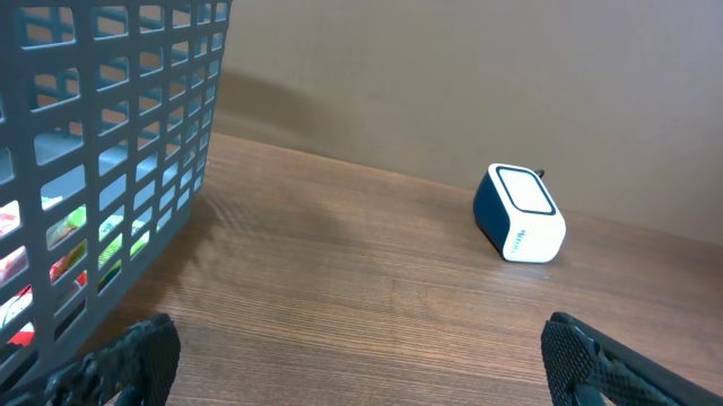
For the hand to aim right at the dark grey slatted plastic basket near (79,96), up or down according to its camera?

up

How far do I need to slide sideways to line up with the dark grey slatted plastic basket? Report lengths in millimetres. Just the number. Count right as positive.

-121

